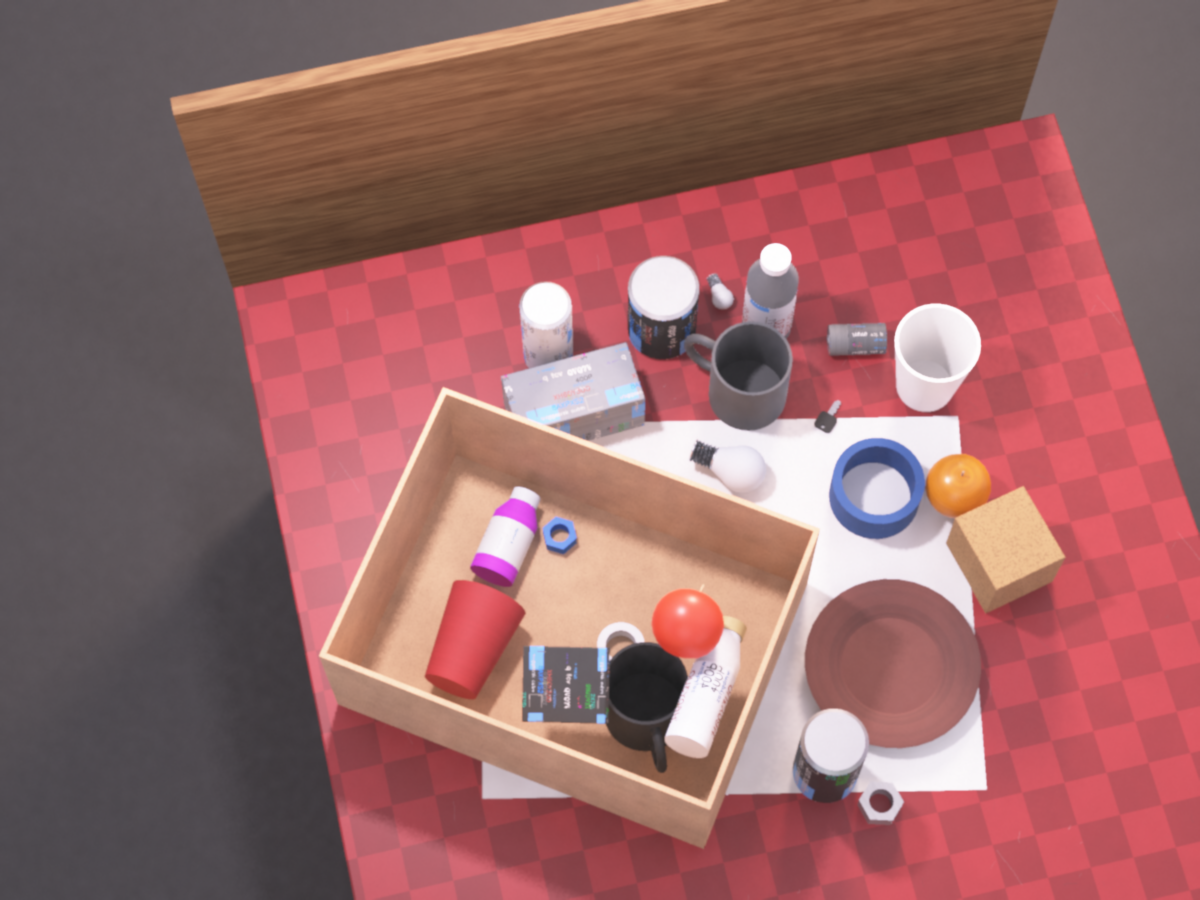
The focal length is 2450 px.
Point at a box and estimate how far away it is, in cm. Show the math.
Position in the image: (565, 684)
Edge pixels: (523, 683), (608, 685)
Span in the image = √((608 − 523)² + (685 − 683)²) = 85 px
True span ≈ 8.3 cm
Distance from the camera = focal length × true span ÷ span in the image = 2450 × 8.3 ÷ 85 = 239.2 cm
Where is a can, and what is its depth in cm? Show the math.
Position in the image: (662, 306)
Edge pixels: (628, 308), (697, 308)
Span in the image = 697 − 628 = 69 px
True span ≈ 7.2 cm
Distance from the camera = focal length × true span ÷ span in the image = 2450 × 7.2 ÷ 69 = 255.7 cm
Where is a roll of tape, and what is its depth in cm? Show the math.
Position in the image: (887, 457)
Edge pixels: (860, 536), (891, 440)
Span in the image = √((891 − 860)² + (536 − 440)²) = 101 px
True span ≈ 10.5 cm
Distance from the camera = focal length × true span ÷ span in the image = 2450 × 10.5 ÷ 101 = 254.7 cm
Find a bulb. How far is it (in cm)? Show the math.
Position in the image: (731, 464)
Edge pixels: (694, 445), (763, 479)
Span in the image = √((763 − 694)² + (479 − 445)²) = 77 px
True span ≈ 8.1 cm
Distance from the camera = focal length × true span ÷ span in the image = 2450 × 8.1 ÷ 77 = 257.7 cm
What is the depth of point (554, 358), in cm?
258.4
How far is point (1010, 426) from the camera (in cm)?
260.8
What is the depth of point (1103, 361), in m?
2.635
